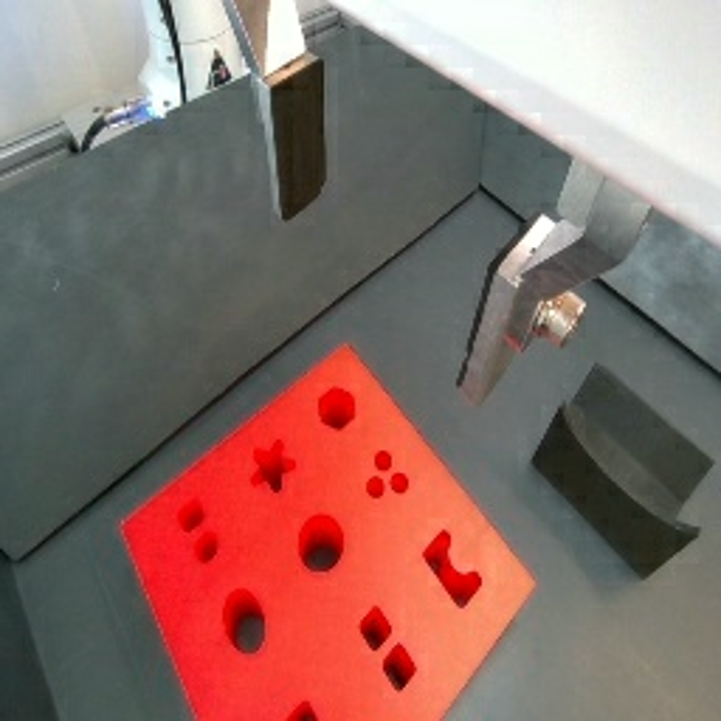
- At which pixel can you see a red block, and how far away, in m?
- <325, 542>, 0.37m
